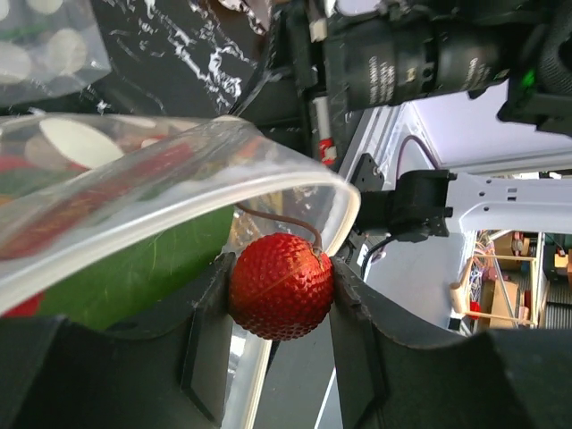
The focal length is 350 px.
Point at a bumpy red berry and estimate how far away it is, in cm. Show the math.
Location: (282, 279)
Edge pixels: (230, 286), (332, 286)
Size in pixels = 332 - 230 = 102 px
Physical size ~ 3.0 cm
Depth = focal length * physical size / size in pixels = 350 * 3.0 / 102 = 10.3 cm
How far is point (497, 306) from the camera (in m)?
3.30
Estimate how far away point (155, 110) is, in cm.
31.9
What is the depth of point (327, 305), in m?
0.09
